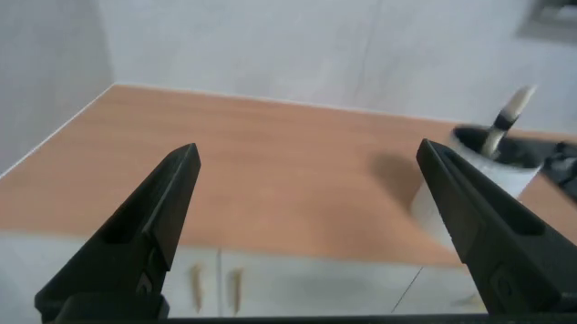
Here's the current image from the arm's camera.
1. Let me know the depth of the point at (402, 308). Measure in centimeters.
72.8
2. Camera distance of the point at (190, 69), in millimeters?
937
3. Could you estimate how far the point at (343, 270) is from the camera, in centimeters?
59.1
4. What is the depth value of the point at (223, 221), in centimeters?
54.5
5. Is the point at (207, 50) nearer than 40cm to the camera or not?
no
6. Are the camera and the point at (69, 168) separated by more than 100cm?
no
